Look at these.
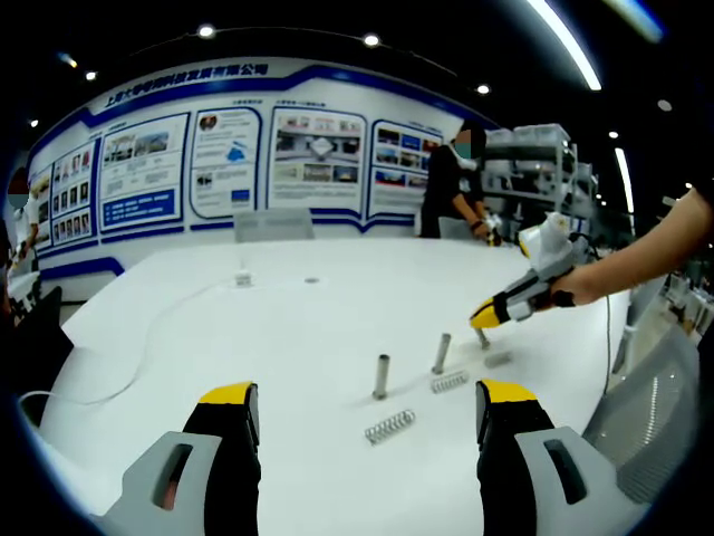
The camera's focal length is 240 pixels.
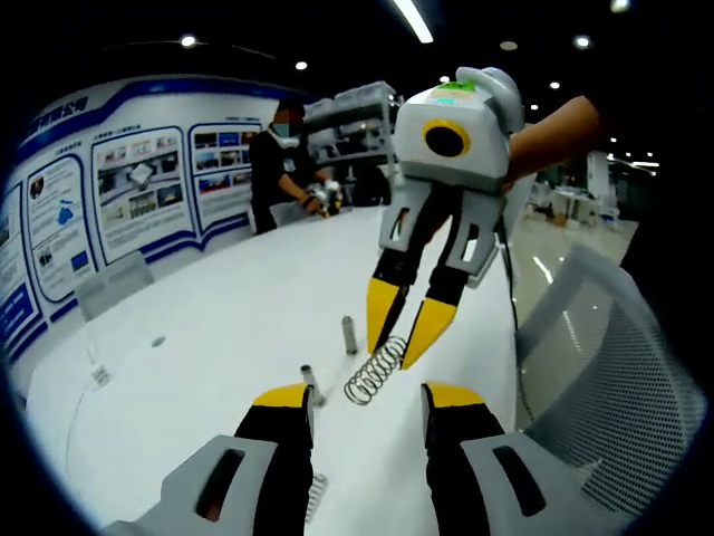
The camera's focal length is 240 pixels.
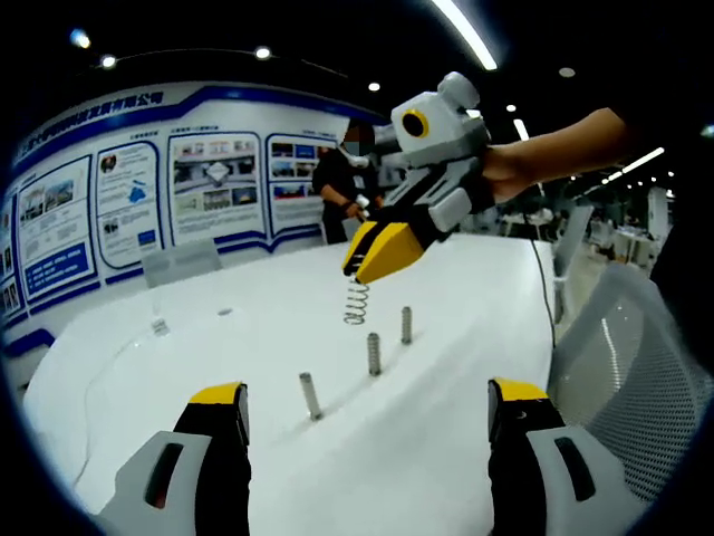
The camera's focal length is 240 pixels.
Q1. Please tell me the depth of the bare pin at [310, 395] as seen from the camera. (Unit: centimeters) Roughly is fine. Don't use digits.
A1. twenty centimetres

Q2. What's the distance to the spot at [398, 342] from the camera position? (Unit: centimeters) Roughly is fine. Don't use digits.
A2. thirty-five centimetres

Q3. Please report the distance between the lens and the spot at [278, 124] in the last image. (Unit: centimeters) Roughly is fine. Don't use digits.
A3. two hundred six centimetres

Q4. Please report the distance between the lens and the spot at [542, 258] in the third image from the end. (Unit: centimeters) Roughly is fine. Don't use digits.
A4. twenty-three centimetres

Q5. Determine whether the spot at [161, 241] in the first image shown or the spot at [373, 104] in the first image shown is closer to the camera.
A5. the spot at [161, 241] in the first image shown

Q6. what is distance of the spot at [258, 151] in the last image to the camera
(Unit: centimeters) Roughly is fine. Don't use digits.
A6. one hundred ninety-eight centimetres

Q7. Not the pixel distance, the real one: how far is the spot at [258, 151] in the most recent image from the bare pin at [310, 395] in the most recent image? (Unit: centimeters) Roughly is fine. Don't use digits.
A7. two hundred forty-five centimetres

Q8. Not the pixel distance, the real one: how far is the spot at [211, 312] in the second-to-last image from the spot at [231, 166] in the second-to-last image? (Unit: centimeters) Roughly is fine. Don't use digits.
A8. two hundred twenty-three centimetres

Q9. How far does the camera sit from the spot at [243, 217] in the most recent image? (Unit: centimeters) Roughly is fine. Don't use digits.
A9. two hundred three centimetres

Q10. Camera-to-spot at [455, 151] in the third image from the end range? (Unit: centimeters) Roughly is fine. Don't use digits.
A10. one hundred thirty-seven centimetres

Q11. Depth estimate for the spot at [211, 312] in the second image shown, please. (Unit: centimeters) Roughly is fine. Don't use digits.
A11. forty-five centimetres

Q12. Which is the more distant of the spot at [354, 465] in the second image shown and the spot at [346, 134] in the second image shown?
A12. the spot at [346, 134] in the second image shown

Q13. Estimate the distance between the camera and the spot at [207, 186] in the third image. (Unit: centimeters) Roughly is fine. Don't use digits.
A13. one hundred seventy centimetres

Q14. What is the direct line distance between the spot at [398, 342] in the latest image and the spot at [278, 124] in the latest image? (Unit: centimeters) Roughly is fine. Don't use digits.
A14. two hundred sixty centimetres

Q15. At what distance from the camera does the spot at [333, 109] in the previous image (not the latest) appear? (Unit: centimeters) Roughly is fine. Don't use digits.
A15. two hundred fifteen centimetres

